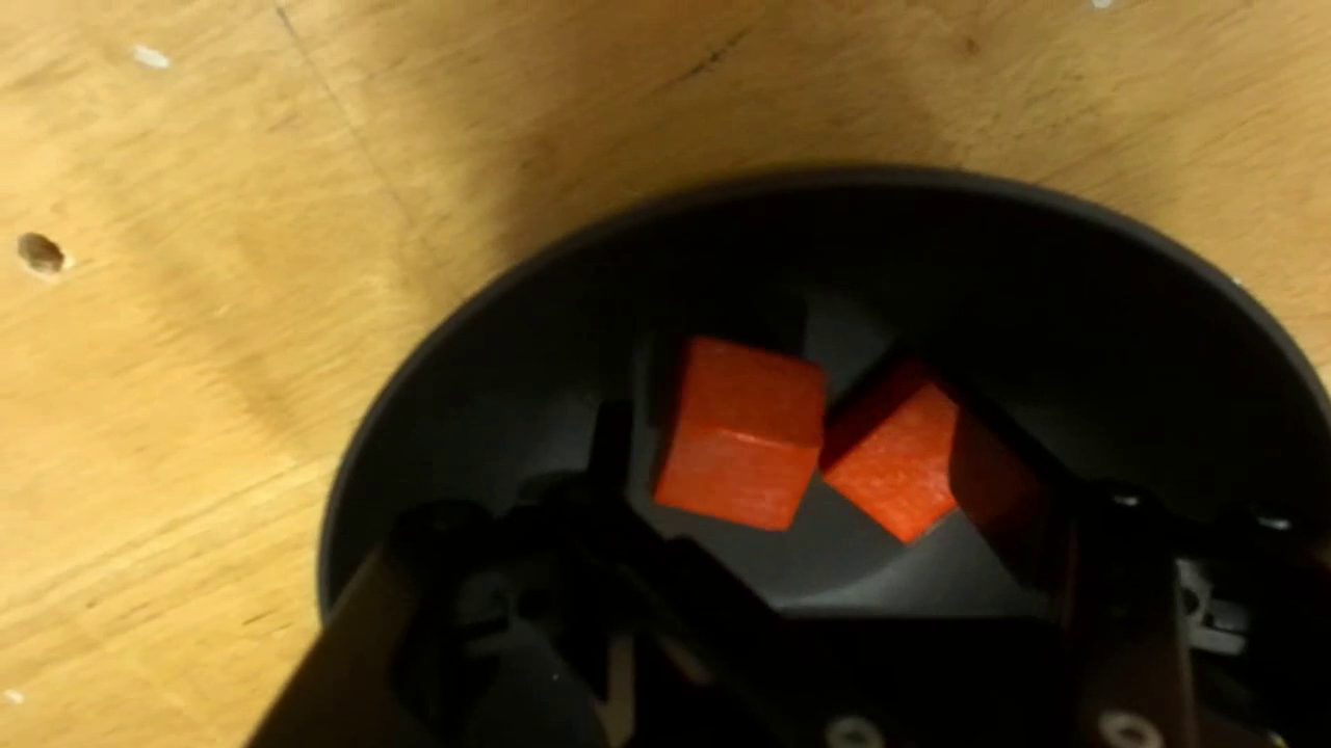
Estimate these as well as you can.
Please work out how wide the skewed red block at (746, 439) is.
2.9 cm
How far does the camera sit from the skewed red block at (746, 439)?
14.9 cm
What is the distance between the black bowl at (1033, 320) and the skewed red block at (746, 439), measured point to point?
6.1 cm
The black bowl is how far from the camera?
15.0 cm
